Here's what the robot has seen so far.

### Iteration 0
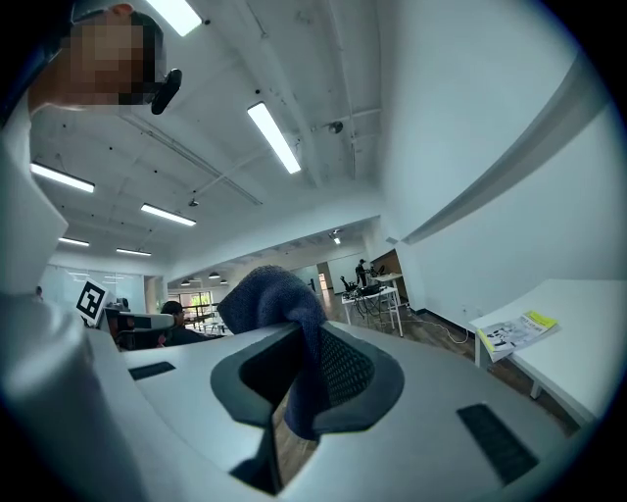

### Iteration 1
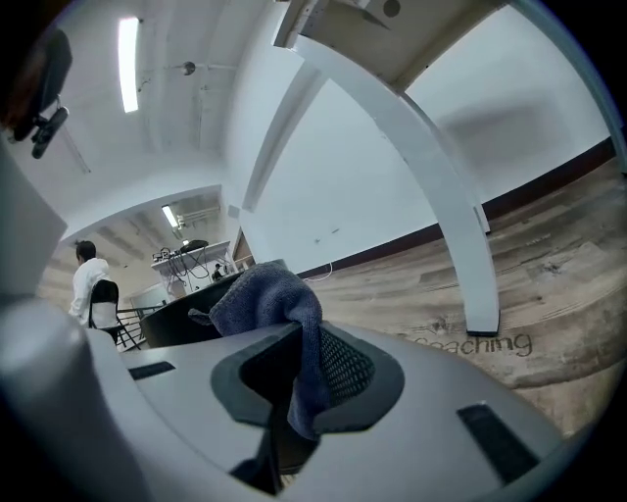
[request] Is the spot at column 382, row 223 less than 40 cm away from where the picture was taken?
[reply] no
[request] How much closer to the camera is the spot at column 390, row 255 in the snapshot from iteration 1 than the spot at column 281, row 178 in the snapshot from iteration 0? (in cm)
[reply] 223 cm
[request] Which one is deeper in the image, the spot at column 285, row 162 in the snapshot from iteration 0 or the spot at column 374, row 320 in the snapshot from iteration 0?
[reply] the spot at column 374, row 320 in the snapshot from iteration 0
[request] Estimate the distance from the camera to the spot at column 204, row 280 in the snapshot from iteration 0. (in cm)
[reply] about 534 cm
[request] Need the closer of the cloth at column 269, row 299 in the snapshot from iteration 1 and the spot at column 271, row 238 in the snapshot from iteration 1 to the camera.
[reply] the cloth at column 269, row 299 in the snapshot from iteration 1
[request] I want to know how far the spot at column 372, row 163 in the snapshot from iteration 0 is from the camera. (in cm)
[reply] about 271 cm
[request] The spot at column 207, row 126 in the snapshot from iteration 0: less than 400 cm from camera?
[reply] yes
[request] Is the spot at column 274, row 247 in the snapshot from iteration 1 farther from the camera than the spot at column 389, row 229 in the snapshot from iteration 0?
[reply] no
